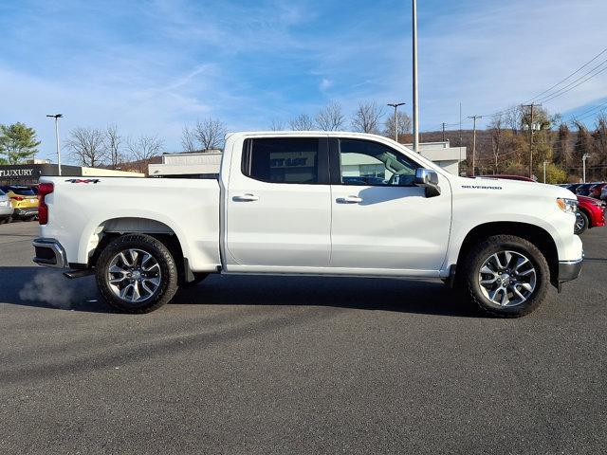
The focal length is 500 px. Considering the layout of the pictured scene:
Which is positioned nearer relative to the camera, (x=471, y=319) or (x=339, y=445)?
(x=339, y=445)

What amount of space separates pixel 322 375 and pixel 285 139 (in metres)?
2.86

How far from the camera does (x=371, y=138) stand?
18.4ft

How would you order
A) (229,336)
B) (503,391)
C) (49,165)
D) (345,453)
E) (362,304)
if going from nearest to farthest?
(345,453), (503,391), (229,336), (362,304), (49,165)

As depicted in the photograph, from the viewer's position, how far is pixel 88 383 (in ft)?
12.3

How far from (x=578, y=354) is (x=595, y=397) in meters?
0.90

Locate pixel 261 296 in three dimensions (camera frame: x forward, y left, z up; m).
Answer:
(6.58, 0.56, -0.91)

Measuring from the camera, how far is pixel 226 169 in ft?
18.3

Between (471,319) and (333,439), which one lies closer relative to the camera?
(333,439)

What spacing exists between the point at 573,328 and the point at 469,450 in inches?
110

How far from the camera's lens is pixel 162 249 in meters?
5.57

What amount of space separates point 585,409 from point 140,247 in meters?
4.46

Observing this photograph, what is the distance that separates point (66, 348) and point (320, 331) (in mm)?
2366

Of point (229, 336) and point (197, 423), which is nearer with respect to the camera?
point (197, 423)

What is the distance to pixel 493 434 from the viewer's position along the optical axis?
117 inches

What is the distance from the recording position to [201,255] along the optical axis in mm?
5605

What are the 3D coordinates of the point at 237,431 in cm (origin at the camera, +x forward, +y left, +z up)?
(302, 40, -124)

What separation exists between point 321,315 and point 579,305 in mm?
3042

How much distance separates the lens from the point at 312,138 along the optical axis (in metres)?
5.64

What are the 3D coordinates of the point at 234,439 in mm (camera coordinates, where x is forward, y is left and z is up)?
(2936, 405, -1247)

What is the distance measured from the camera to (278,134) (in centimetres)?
573

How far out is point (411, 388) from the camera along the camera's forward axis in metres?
3.62

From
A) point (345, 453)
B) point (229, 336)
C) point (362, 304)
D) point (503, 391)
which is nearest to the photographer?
point (345, 453)
